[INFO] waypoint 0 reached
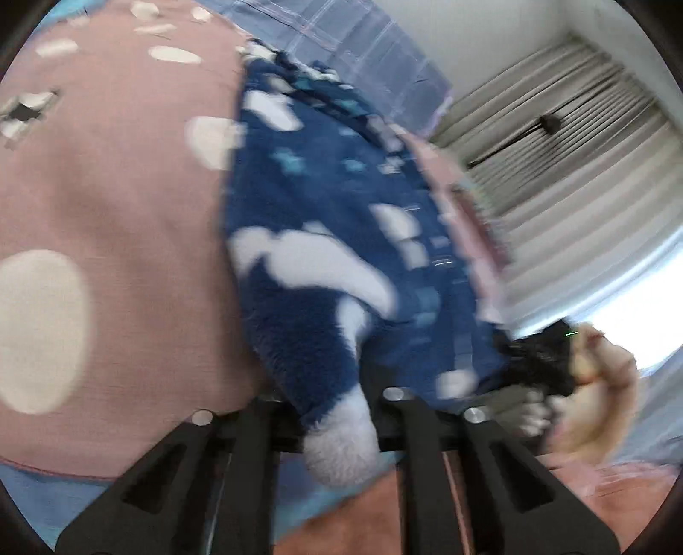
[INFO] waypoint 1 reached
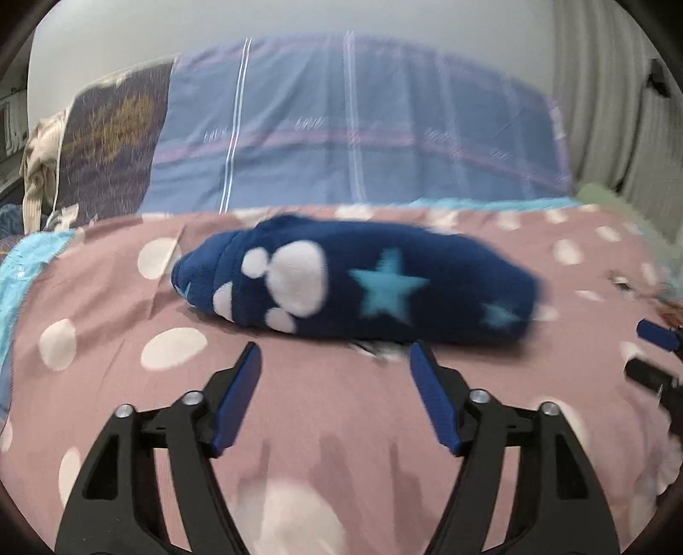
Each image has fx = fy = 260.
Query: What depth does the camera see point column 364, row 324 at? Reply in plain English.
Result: About 0.221 metres.
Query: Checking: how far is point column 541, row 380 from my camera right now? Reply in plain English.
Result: 0.171 metres.
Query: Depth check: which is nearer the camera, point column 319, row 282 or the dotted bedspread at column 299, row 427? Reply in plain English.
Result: The dotted bedspread at column 299, row 427 is in front.
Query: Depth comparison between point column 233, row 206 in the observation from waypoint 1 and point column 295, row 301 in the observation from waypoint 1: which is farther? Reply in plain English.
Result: Point column 233, row 206 in the observation from waypoint 1 is the more distant one.
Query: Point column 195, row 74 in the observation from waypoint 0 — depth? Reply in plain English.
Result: I'd say 0.185 metres.
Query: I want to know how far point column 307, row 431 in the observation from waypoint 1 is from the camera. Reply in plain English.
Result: Approximately 0.151 metres.
